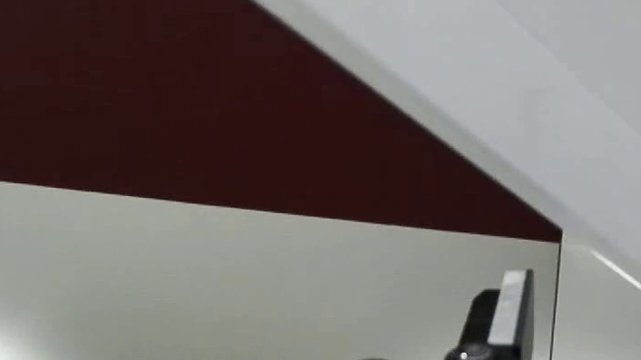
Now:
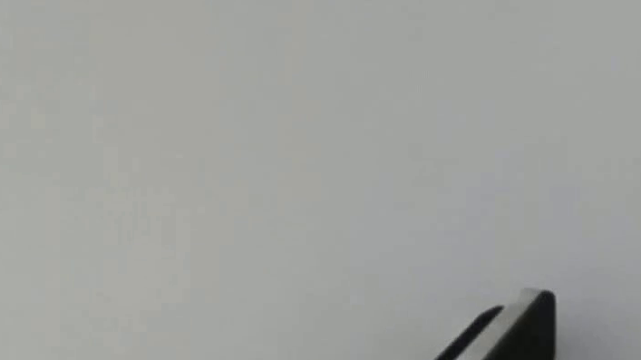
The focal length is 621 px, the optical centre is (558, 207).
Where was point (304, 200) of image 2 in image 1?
[296, 317]
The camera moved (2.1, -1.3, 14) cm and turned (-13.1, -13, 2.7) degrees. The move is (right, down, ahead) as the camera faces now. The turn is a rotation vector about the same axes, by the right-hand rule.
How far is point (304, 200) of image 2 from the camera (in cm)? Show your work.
In image 1: (296, 317)
Lens distortion: small
Corrected for the turn = (296, 317) rotated by (13.1, 13, -2.7) degrees = (455, 179)
Disparity in x = 455 - 304 = 151 px
Pixels from centre = 455 - 558 = -103 px
Depth = (focal length * move right - pixels from centre * move ahead) / disparity = (621 * 2.1 - (-103) * 14) / 151 = (1304.1 - (-1442)) / 151 = 2746.1 / 151 = 18.2 cm
